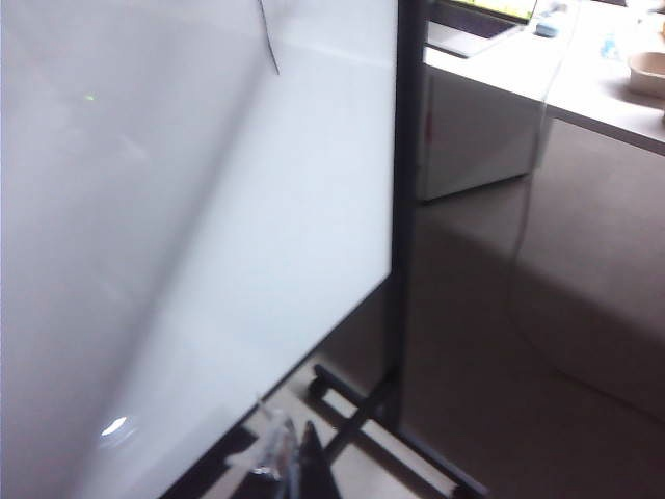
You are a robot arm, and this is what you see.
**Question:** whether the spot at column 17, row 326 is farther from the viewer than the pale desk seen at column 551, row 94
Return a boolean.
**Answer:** False

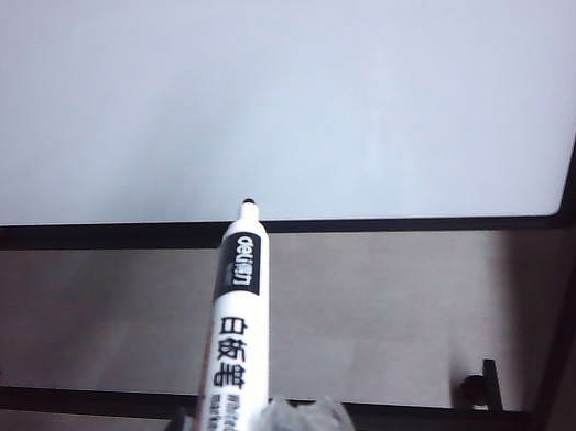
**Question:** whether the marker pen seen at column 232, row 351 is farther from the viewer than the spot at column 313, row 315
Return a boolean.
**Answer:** False

